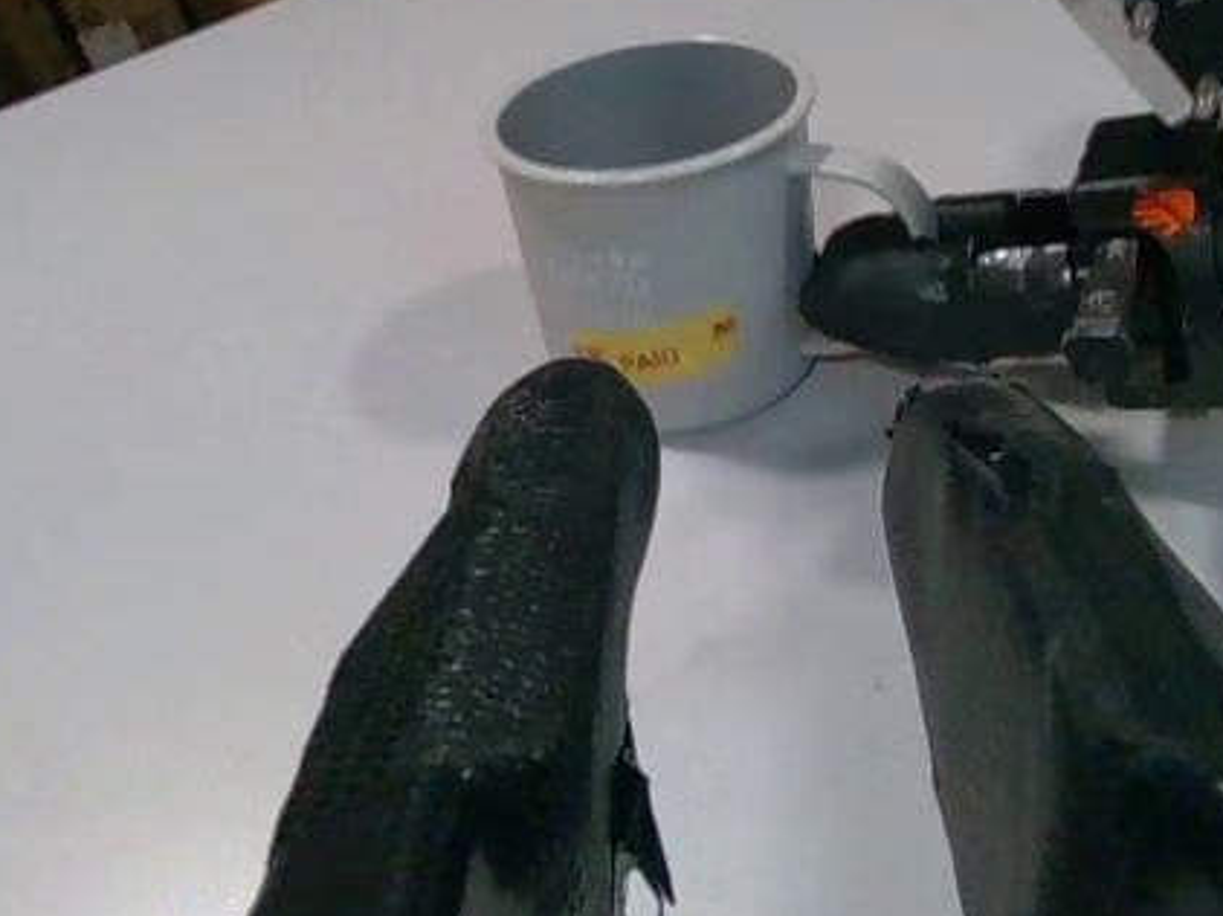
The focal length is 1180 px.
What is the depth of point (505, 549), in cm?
6.8
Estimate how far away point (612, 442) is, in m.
0.08
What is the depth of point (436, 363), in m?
0.36
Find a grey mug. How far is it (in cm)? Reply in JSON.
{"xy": [653, 227], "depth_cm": 28.1}
